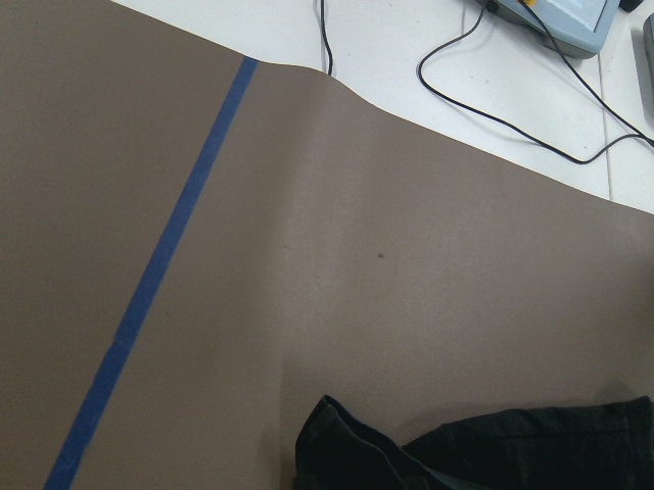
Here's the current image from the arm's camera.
1. distance camera the spot at column 312, row 21
(in centimetres)
52.4
2. For this photo, is the spot at column 63, row 429 or the spot at column 158, row 234 closer to the camera?
spot at column 63, row 429
3. If you measured straight from the spot at column 218, row 63 to the spot at column 312, row 21 with a ruler, what would you get, in centimetres?
24.1
